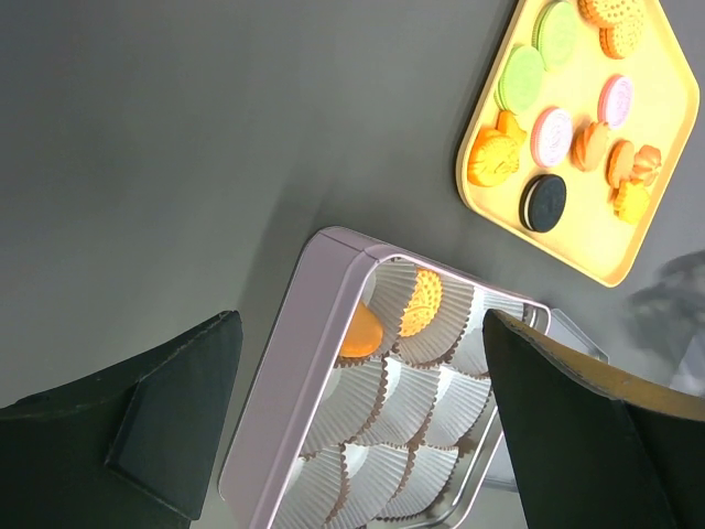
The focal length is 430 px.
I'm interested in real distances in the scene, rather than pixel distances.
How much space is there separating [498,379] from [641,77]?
1.290 ft

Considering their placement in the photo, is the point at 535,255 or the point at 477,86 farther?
the point at 535,255

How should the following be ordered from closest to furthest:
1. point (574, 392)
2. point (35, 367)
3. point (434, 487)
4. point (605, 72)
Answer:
point (574, 392) < point (35, 367) < point (434, 487) < point (605, 72)

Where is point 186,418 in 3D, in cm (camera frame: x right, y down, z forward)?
(-4.2, 3.8, 10.5)

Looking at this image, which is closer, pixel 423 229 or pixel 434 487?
pixel 423 229

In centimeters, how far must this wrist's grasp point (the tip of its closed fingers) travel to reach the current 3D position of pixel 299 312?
8.1

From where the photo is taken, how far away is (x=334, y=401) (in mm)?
254

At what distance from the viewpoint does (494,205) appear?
0.32 m

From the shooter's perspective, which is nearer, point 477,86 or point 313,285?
point 313,285

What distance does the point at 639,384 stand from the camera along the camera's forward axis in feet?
0.27

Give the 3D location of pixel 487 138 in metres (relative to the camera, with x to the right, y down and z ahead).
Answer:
(0.084, -0.083, 0.280)

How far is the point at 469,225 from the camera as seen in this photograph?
0.31 m

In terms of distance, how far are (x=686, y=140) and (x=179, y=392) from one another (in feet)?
1.94

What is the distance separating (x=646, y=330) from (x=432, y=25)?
534 millimetres

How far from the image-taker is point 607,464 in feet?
0.23

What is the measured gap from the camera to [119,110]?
17.2cm

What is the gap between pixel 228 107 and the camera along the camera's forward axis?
0.643ft

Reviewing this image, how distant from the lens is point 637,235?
0.46m

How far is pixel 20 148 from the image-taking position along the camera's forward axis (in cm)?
15.8

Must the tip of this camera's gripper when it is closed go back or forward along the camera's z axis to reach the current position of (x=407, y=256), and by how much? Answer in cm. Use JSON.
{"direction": "forward", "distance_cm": 5.8}

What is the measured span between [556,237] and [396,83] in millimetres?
222

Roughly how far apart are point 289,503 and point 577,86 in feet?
1.21

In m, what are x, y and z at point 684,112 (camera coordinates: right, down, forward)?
(0.348, -0.162, 0.453)

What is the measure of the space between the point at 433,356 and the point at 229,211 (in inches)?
6.19

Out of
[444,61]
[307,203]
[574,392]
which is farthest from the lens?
[444,61]

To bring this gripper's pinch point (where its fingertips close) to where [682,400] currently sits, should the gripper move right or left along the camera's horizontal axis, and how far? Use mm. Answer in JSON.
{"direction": "right", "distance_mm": 54}

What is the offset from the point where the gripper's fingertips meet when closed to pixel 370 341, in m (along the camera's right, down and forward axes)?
(0.006, 0.023, 0.088)
